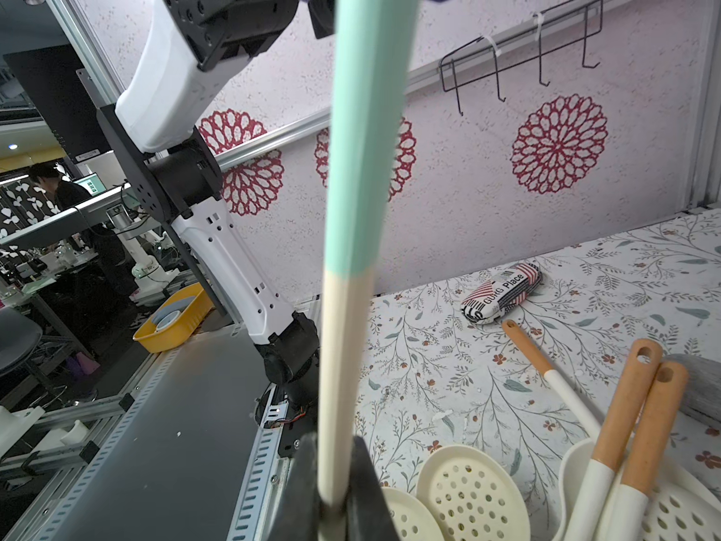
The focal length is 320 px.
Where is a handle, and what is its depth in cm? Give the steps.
Position in the image: (669, 384)
Endpoints: (634, 488), (675, 363)
Size in pixels = sqrt((675 - 634)**2 + (488 - 363)**2) = 132 px
True size ~ 11.8 cm
Depth = focal length * true size / size in pixels = 320 * 11.8 / 132 = 28.6 cm
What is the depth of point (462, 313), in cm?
54.7
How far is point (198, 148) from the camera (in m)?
0.380
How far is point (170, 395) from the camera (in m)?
0.708
